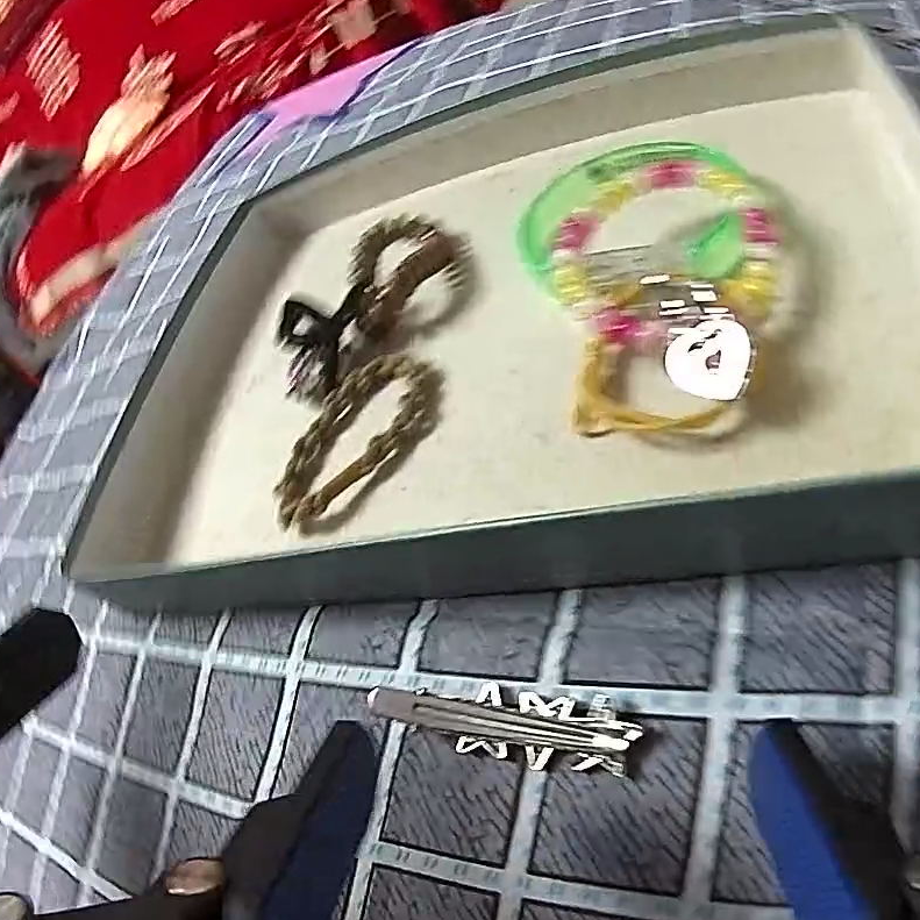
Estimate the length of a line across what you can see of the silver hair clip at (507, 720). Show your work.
Actual span: about 1.6 cm
Opposite edges: (500, 759), (513, 688)
Span in pixels = sqrt((513 - 500)^2 + (759 - 688)^2) = 72 px
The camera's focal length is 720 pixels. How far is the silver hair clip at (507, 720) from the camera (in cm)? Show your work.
Depth = focal length * actual span / span in pixels = 720 * 1.6 / 72 = 16.0 cm
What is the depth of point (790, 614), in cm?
14.6
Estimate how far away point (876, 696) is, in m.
0.13
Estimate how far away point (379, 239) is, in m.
0.24
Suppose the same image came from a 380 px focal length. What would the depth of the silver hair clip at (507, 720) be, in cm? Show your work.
Depth = focal length * actual span / span in pixels = 380 * 1.6 / 72 = 8.4 cm
